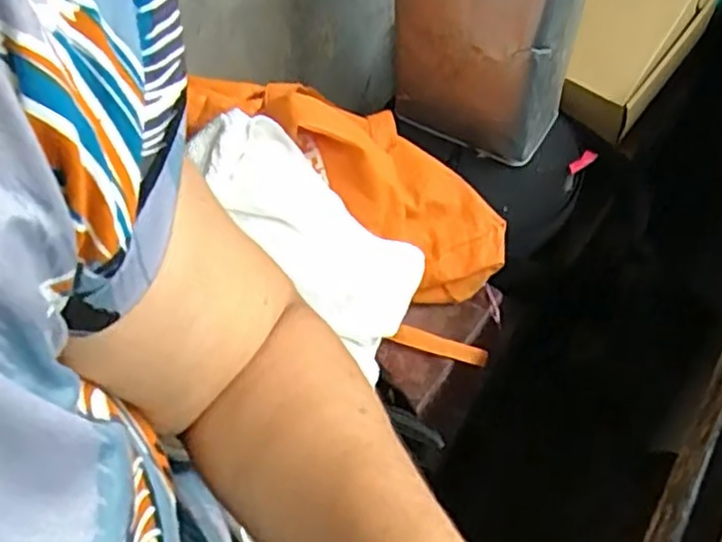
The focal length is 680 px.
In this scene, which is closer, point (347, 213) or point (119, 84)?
point (119, 84)

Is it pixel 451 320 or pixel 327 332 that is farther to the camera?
pixel 451 320

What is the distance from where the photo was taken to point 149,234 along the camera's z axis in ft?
0.74

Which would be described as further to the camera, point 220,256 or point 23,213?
point 220,256

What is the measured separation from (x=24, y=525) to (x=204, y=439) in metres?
0.11

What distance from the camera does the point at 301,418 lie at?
285 mm

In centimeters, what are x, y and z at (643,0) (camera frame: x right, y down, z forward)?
(32.3, -31.0, 72.8)

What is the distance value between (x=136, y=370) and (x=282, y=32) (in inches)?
18.84

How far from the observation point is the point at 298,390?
0.29m

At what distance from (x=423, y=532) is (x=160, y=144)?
153 mm

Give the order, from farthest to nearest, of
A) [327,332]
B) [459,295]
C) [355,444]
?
[459,295] → [327,332] → [355,444]

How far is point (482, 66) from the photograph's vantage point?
0.58m

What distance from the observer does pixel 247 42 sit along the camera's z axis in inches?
25.13

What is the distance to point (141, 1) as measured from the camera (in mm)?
221

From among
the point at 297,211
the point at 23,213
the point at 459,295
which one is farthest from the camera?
the point at 459,295

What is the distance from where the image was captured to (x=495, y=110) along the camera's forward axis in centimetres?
61.7

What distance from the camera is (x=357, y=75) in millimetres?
832

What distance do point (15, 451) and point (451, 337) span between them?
0.44 meters

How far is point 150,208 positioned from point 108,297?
0.100 feet

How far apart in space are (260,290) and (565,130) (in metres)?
0.52

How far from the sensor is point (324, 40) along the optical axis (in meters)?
0.72

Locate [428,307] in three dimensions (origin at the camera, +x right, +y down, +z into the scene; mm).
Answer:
(61, 32, 609)

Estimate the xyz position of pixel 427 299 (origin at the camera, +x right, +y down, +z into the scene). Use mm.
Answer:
(59, 25, 603)
